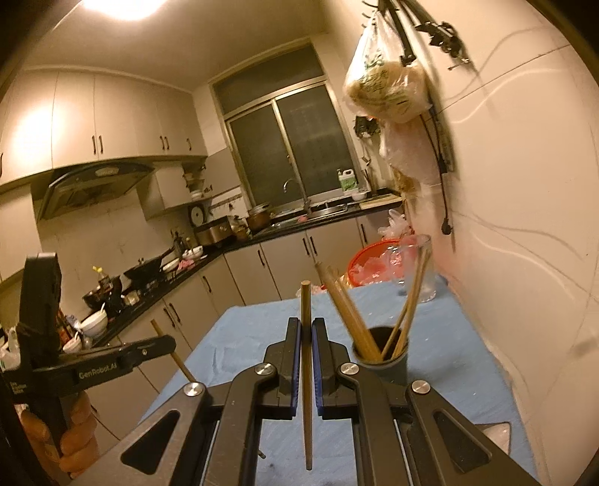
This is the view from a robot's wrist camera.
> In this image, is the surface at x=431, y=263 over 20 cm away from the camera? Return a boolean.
true
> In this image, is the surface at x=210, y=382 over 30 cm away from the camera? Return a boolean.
true
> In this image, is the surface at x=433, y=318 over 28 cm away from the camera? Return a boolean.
true
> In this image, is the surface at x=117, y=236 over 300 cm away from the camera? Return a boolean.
false
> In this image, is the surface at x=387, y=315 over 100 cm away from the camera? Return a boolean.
false
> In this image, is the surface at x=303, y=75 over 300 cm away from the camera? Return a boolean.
false
